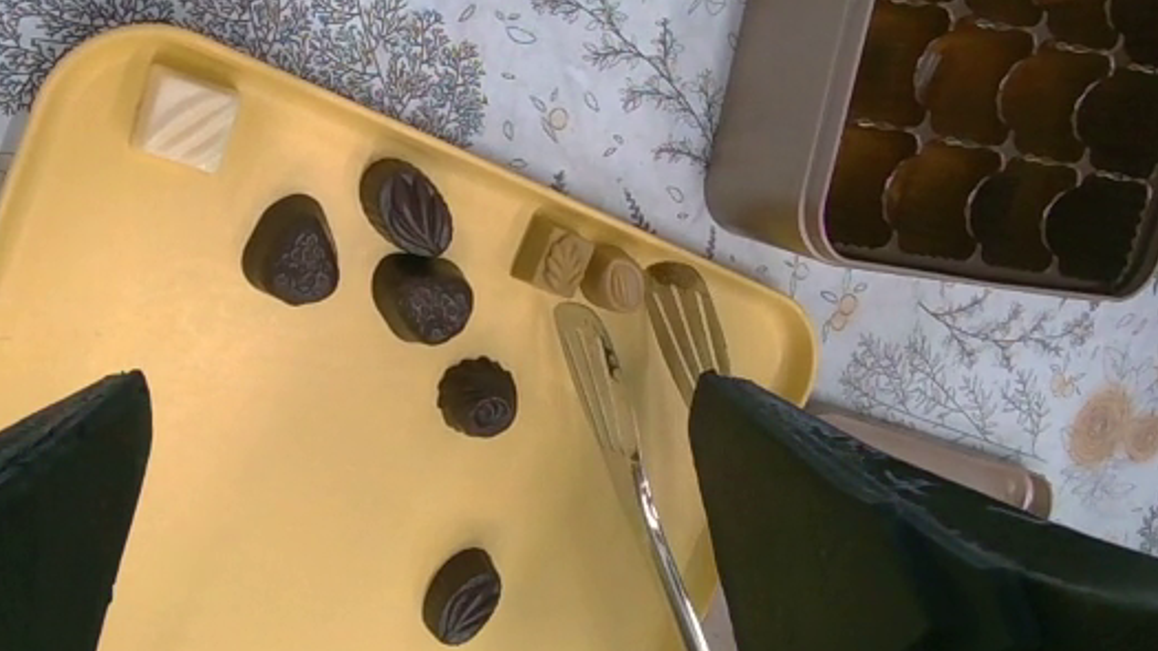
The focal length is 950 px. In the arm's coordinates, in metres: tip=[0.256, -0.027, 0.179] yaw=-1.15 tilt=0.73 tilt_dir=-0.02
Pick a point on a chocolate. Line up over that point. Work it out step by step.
Chocolate: at (287, 259)
Where the gripper would land: (241, 228)
Error right in the picture ≈ 0.012 m
Error up in the picture ≈ -0.008 m
Picture right, in the arm's axes = (cos(yaw), sin(yaw)) = (cos(-1.15), sin(-1.15)) = (0.408, -0.913)
Picture up, in the arm's axes = (-sin(yaw), cos(yaw)) = (0.913, 0.408)
Move = error right × picture right + error up × picture up = 0.012 × (0.408, -0.913) + (-0.008) × (0.913, 0.408) = (-0.002, -0.014) m
Goal = tip + move = (0.256, -0.027) + (-0.002, -0.014) = (0.254, -0.041) m
Length of the move = √((-0.002)² + (-0.014)²) = 0.014 m
Lined up to begin with (within 0.02 m)? 0.014 < 0.02, so yes
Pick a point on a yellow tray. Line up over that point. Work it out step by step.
Yellow tray: at (320, 491)
Where the gripper would land: (241, 228)
Error right in the picture ≈ 0.024 m
Error up in the picture ≈ -0.095 m
Picture right, in the arm's axes = (cos(yaw), sin(yaw)) = (cos(-1.15), sin(-1.15)) = (0.408, -0.913)
Picture up, in the arm's axes = (-sin(yaw), cos(yaw)) = (0.913, 0.408)
Move = error right × picture right + error up × picture up = 0.024 × (0.408, -0.913) + (-0.095) × (0.913, 0.408) = (-0.077, -0.061) m
Goal = tip + move = (0.256, -0.027) + (-0.077, -0.061) = (0.179, -0.088) m
Length of the move = √((-0.077)² + (-0.061)²) = 0.098 m
Lined up to begin with (within 0.02 m)? 0.098 ≥ 0.02, so no
